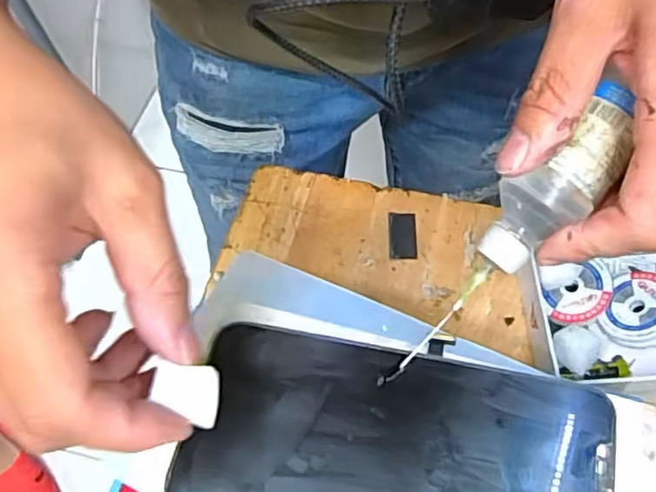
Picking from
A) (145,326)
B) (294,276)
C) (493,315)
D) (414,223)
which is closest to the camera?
(145,326)

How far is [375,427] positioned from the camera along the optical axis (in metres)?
0.24

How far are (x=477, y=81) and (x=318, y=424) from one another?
39.7cm

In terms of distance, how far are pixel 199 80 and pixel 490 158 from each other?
0.29 m

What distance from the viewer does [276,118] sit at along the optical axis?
54.0 cm

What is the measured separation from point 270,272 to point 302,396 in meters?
0.06

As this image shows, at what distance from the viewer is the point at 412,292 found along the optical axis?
41.7 cm

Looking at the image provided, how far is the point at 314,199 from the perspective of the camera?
0.47 m

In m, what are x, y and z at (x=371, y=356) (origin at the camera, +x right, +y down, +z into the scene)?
(0.018, 0.044, 0.254)

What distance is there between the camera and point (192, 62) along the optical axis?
520 mm

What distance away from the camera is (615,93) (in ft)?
0.74

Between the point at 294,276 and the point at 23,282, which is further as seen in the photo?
the point at 294,276

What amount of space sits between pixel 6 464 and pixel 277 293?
3.107 ft

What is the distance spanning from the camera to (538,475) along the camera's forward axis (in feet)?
0.73

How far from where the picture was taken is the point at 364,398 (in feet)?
0.80

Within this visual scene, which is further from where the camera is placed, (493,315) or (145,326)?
(493,315)

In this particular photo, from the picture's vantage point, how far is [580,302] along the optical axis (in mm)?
385

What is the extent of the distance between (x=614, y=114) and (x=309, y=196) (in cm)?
26.7

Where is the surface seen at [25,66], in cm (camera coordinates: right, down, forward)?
(-9.5, -5.7, 21.1)

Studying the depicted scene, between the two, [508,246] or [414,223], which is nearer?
[508,246]

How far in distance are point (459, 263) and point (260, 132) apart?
21.6 centimetres

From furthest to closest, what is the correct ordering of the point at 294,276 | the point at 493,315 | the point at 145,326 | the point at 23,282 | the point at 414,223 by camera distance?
the point at 414,223 → the point at 493,315 → the point at 294,276 → the point at 145,326 → the point at 23,282

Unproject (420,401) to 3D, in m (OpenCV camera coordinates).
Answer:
(0.036, 0.059, 0.241)
